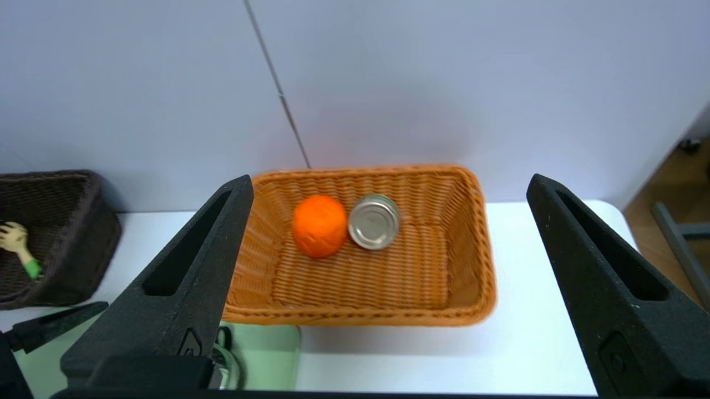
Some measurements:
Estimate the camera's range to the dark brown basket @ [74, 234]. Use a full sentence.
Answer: The dark brown basket @ [74, 234] sits 44.4 cm from the camera.
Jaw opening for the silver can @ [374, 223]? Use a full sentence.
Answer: Edge to edge, the silver can @ [374, 223] spans 6.3 cm.
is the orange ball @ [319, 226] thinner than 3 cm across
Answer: no
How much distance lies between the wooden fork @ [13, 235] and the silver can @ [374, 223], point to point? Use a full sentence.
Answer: The wooden fork @ [13, 235] and the silver can @ [374, 223] sit about 55.9 cm from each other.
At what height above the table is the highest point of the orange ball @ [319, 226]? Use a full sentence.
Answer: Measured up from the table, the highest point of the orange ball @ [319, 226] is at 7.9 cm.
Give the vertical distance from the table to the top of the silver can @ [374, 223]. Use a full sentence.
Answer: The top of the silver can @ [374, 223] is 7.2 cm above the table.
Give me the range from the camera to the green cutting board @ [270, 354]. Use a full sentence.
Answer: The estimated depth of the green cutting board @ [270, 354] from the camera is 41.9 cm.
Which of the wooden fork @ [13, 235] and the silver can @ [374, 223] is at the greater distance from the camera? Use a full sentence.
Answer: Measured from the camera, the farther of the wooden fork @ [13, 235] and the silver can @ [374, 223] is the wooden fork.
